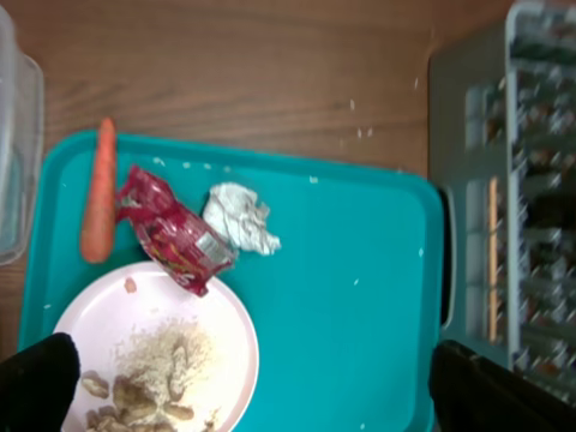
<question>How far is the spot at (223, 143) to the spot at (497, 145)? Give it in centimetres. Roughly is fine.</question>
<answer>26</answer>
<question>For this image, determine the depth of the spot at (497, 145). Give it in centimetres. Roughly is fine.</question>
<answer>39</answer>
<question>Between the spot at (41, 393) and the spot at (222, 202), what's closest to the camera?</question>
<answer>spot at (41, 393)</answer>
